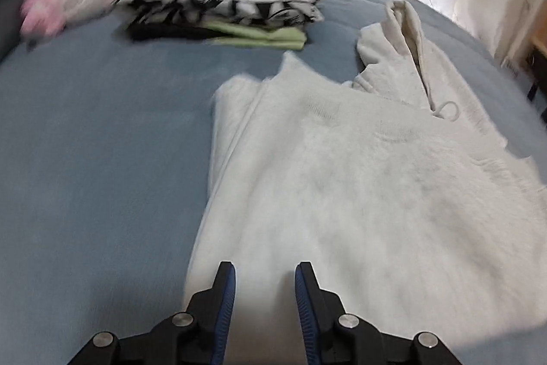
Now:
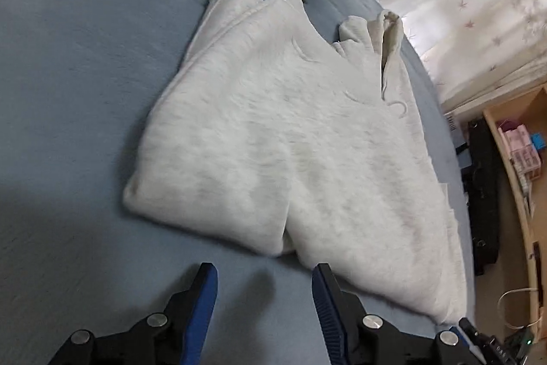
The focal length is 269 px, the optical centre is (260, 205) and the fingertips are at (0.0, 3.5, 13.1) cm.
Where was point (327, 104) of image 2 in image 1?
[366, 167]
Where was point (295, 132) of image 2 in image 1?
[335, 231]
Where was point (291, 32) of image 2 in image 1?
[295, 112]
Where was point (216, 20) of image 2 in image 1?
[220, 140]
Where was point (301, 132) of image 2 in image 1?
[341, 226]
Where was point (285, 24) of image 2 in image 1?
[284, 110]
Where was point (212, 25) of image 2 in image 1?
[219, 149]
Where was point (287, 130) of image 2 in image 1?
[325, 234]
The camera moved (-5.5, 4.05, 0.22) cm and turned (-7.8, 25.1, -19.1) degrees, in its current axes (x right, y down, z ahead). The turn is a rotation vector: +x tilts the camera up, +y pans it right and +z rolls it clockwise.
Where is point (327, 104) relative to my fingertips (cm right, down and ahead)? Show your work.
In image 1: (366, 167)
Lens distortion: small
With the camera's turn undone = (366, 167) rotated by (7.8, -25.1, 19.1) degrees = (258, 149)
Shift in x = 258 − 327 = -69 px
Pixels from centre = 258 − 260 = -2 px
Depth = (focal length × move right − pixels from centre × move ahead) / shift = (269 × (-5.5) − (-2) × 0.22) / (-69) = (-1479.5 − (-0.44)) / (-69) = -1479.06 / (-69) = 21.4 cm
Right of the camera ≈ 5.7 cm
Down from the camera ≈ -8.7 cm
From the fingertips = (right, down, depth) − fingertips = (5.7, -8.7, 21.4) − (0.0, 3.5, 13.1) = (5.7, -12.2, 8.3) cm
Between the fingers? no
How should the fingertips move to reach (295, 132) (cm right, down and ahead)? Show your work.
In image 1: (335, 231)
Lens distortion: small
With the camera's turn undone = (335, 231) rotated by (7.8, -25.1, 19.1) degrees = (211, 197)
Shift in x = 211 − 295 = -84 px
Pixels from centre = 211 − 260 = -49 px
Depth = (focal length × move right − pixels from centre × move ahead) / shift = (269 × (-5.5) − (-49) × 0.22) / (-84) = (-1479.5 − (-10.78)) / (-84) = -1468.72 / (-84) = 17.5 cm
Right of the camera ≈ 2.4 cm
Down from the camera ≈ -4.9 cm
From the fingertips = (right, down, depth) − fingertips = (2.4, -4.9, 17.5) − (0.0, 3.5, 13.1) = (2.4, -8.4, 4.4) cm
Between the fingers? no
